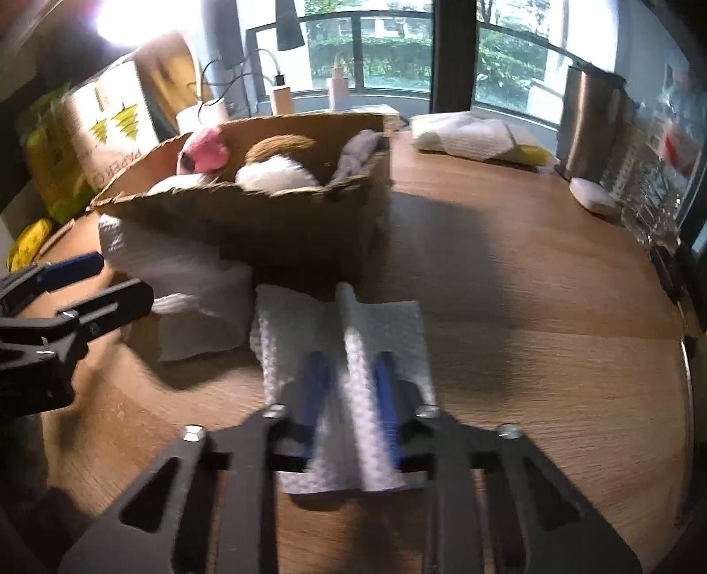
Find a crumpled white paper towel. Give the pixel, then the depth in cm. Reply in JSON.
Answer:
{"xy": [186, 283], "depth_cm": 13.9}

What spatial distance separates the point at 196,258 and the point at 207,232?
0.058 feet

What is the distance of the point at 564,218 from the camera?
0.196m

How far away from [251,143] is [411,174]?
160 mm

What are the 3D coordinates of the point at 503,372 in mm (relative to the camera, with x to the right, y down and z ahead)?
(80, 44, 119)

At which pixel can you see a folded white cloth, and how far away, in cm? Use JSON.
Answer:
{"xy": [464, 135], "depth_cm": 25.8}

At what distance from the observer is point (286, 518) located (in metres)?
0.084

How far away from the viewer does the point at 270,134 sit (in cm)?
21.5

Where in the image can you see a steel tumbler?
(592, 119)

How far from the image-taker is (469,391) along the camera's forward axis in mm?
116

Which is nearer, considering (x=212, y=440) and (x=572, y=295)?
(x=212, y=440)

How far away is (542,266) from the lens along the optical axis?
0.528ft

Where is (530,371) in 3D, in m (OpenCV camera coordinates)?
(0.096, 0.045, 0.116)

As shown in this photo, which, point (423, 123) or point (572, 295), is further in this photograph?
point (423, 123)

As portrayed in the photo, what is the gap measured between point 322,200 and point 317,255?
0.041 metres

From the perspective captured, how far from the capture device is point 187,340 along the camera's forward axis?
140 mm

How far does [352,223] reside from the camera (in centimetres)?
12.6

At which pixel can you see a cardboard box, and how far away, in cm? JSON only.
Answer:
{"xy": [248, 212], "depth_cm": 12.9}

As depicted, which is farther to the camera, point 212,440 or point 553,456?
point 553,456

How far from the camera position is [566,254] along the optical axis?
166 millimetres

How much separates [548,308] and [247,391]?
0.183 m
